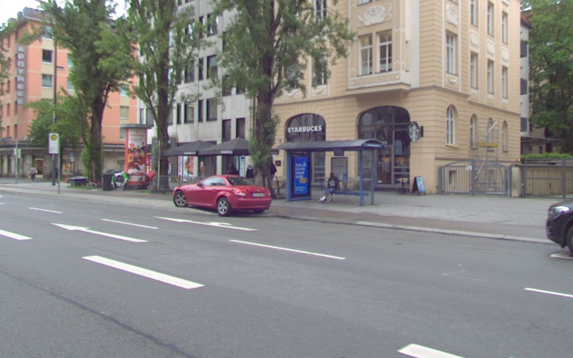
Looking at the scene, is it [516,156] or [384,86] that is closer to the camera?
[384,86]

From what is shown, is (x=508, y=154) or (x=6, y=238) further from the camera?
(x=508, y=154)

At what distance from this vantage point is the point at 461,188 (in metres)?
26.4

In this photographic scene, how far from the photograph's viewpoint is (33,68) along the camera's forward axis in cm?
5749

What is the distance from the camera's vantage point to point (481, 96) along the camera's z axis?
101ft

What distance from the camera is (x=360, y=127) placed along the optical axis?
2778 centimetres

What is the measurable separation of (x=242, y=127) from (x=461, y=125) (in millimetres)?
17889

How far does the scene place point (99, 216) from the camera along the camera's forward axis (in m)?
15.7

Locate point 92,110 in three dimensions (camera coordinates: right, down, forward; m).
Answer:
(-13.64, -4.70, 34.09)

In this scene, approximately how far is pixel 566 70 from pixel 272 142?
41.5 meters

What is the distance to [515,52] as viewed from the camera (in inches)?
1405

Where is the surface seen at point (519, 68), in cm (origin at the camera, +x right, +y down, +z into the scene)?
(1826, -843, 3631)

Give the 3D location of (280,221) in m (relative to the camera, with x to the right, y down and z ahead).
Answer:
(-0.16, 1.25, 14.76)

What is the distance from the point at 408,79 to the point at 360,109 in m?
3.45

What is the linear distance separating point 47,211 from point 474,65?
26083 mm

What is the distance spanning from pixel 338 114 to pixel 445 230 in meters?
17.3

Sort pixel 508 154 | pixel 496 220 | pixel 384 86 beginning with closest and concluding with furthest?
pixel 496 220, pixel 384 86, pixel 508 154

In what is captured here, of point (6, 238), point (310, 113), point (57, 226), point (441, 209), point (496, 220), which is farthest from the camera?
point (310, 113)

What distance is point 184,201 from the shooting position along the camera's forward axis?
17.3 m

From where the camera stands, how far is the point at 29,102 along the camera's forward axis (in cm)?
5736

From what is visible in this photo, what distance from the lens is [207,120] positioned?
38.1m

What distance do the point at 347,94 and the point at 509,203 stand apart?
1100cm

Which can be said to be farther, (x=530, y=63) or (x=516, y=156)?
(x=530, y=63)
